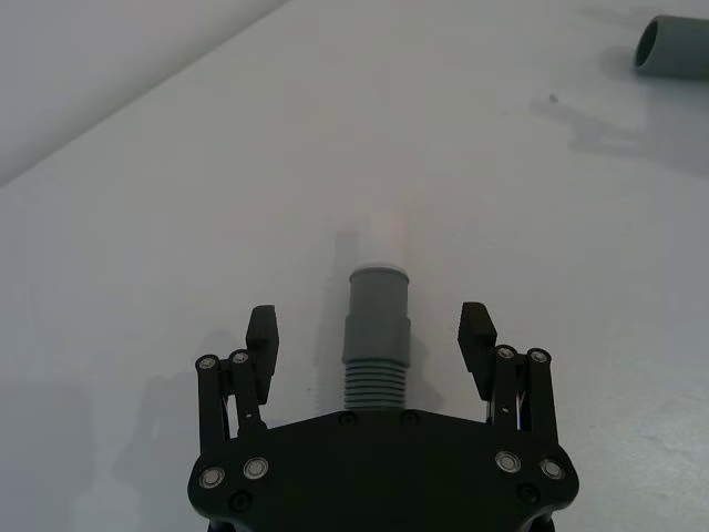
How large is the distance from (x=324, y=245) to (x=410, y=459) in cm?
13.3

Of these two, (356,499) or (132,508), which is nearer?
(356,499)

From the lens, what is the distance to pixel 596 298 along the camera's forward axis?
202 mm

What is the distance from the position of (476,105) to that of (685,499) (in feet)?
0.699

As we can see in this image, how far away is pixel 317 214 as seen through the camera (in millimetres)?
226

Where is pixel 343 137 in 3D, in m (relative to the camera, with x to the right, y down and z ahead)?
(-0.007, -0.069, 0.248)

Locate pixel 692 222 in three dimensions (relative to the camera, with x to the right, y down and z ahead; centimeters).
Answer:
(17.9, -2.0, 23.0)

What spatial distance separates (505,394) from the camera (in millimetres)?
125

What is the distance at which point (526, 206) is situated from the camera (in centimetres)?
22.5

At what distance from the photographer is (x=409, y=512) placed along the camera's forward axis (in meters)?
0.088

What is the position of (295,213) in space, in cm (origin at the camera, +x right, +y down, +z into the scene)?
(-3.2, -2.4, 22.7)

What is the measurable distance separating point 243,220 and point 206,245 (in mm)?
23

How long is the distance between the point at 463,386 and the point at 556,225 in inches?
3.81

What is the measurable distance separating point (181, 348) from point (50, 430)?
6.0cm

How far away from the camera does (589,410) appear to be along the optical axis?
0.178 metres

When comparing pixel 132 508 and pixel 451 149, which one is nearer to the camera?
pixel 132 508

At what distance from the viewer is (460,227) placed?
0.216 m

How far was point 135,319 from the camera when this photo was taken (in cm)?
20.5

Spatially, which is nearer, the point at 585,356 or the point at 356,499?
the point at 356,499

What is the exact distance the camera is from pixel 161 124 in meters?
0.266

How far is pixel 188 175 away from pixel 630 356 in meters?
0.240

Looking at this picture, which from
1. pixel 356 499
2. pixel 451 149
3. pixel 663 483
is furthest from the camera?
pixel 451 149

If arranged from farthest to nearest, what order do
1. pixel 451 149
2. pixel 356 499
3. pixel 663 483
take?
pixel 451 149 → pixel 663 483 → pixel 356 499
